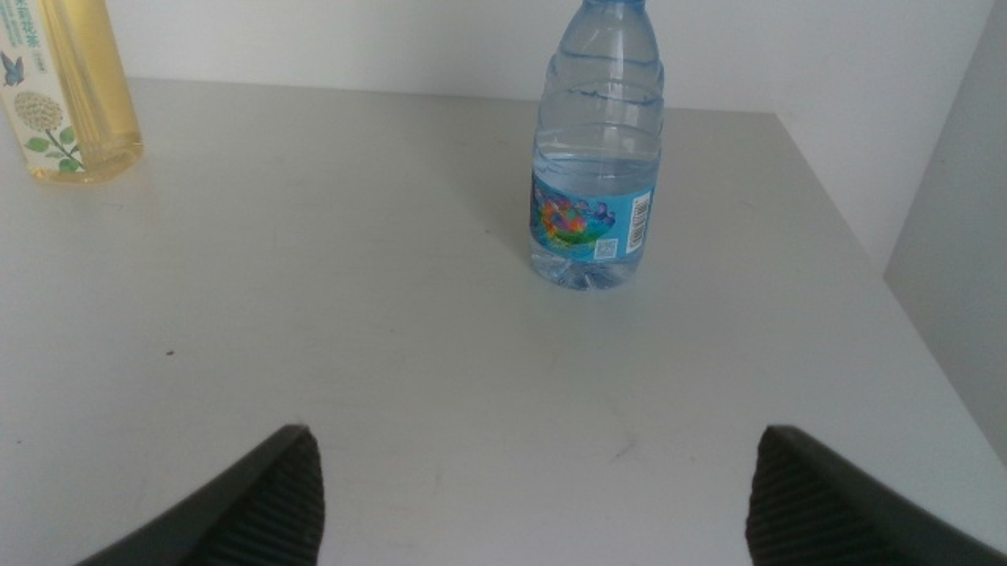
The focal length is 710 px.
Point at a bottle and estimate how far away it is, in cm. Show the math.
Pixel: (595, 159)
Edge pixels: (534, 139), (659, 148)
Size in the image = sqrt((659 - 534)^2 + (148 - 139)^2) = 125 px
True size: about 6.3 cm
Distance = focal length * true size / size in the image = 710 * 6.3 / 125 = 35.8 cm
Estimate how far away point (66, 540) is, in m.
0.256
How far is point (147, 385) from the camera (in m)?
0.320
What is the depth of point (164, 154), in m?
0.506
